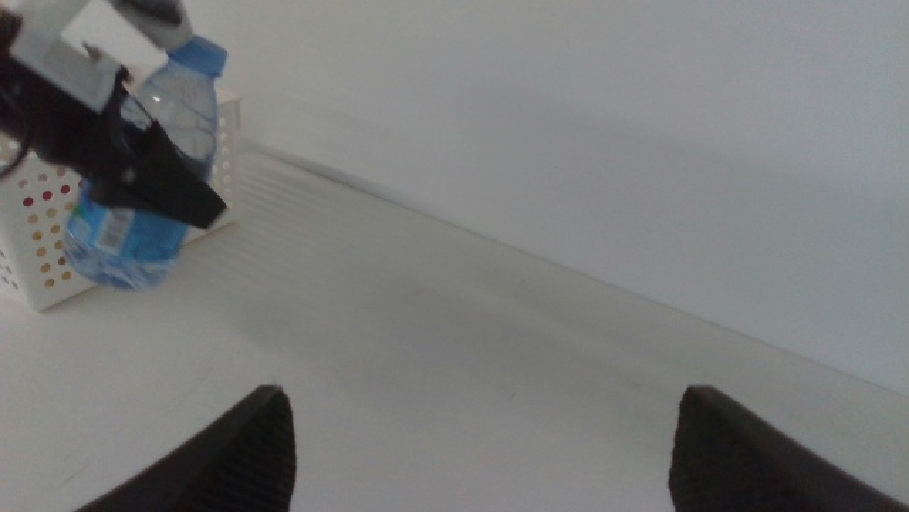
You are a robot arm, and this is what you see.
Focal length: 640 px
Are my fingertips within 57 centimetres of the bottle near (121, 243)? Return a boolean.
true
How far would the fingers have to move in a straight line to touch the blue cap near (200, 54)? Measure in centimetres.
38.1 centimetres
